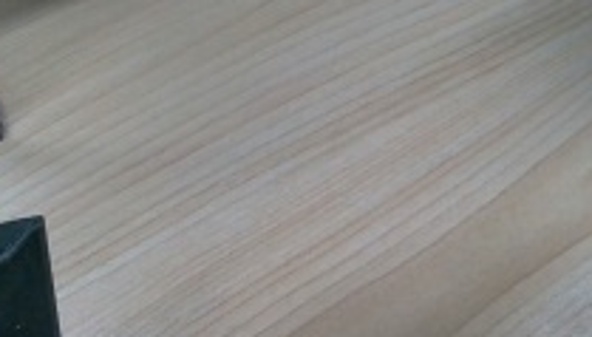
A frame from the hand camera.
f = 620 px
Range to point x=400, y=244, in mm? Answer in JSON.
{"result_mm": 128}
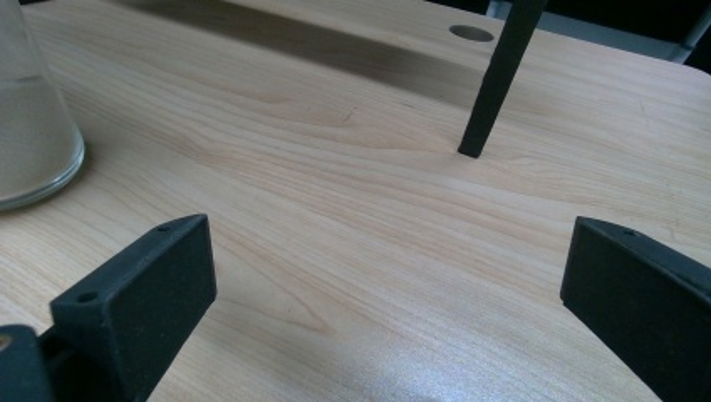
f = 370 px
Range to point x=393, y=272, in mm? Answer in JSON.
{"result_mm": 107}
